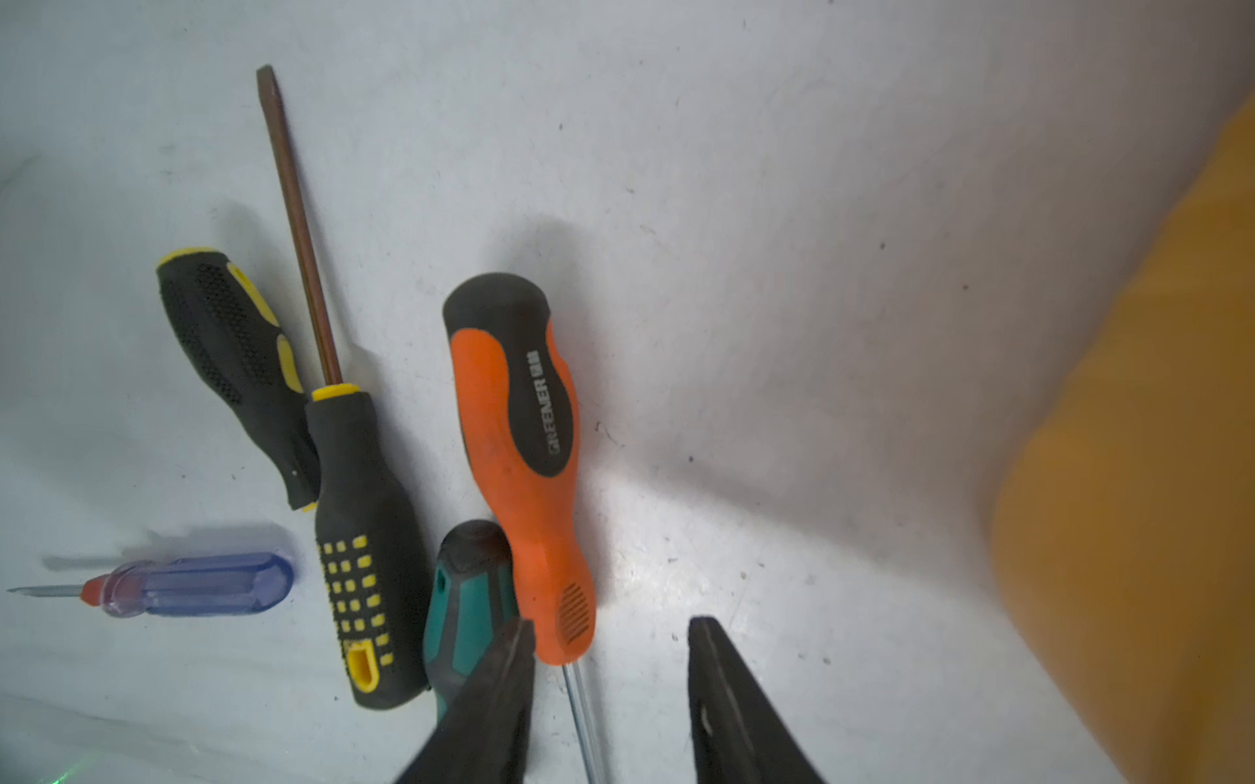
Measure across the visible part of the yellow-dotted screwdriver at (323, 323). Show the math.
Actual size ≈ 18.7 cm
Edge pixels: (268, 66), (405, 701)
Apparent size = √((405 - 268)² + (701 - 66)²) = 650 px
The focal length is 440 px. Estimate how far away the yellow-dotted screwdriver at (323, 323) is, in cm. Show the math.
Depth = focal length × actual size / apparent size = 440 × 18.7 / 650 = 12.7 cm
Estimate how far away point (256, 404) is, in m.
0.14
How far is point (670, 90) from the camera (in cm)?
10.9
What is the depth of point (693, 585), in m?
0.13
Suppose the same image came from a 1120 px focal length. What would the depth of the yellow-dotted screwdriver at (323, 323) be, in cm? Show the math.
Depth = focal length × actual size / apparent size = 1120 × 18.7 / 650 = 32.2 cm
